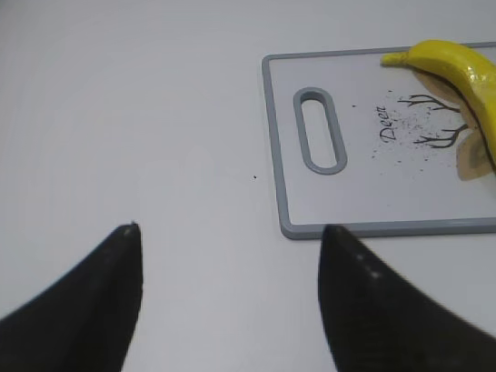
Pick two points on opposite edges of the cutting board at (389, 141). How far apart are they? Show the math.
Actual size ≈ 19.2 cm
Edge pixels: (271, 147), (482, 138)
Size in pixels = √((482 − 271)² + (147 − 138)²) = 211 px
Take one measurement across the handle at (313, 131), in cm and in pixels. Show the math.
Actual size ≈ 4.1 cm
Edge pixels: (299, 136), (339, 125)
Size in pixels = √((339 − 299)² + (136 − 125)²) = 41 px
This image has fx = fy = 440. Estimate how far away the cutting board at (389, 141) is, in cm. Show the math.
Depth = focal length × actual size / size in pixels = 440 × 19.2 / 211 = 40.0 cm
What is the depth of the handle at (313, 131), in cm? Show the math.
Depth = focal length × actual size / size in pixels = 440 × 4.1 / 41 = 44.0 cm
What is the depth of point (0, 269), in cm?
36.0
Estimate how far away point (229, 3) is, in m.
0.584
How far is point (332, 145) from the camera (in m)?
0.420
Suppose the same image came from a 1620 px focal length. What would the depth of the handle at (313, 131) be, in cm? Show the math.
Depth = focal length × actual size / size in pixels = 1620 × 4.1 / 41 = 162.0 cm
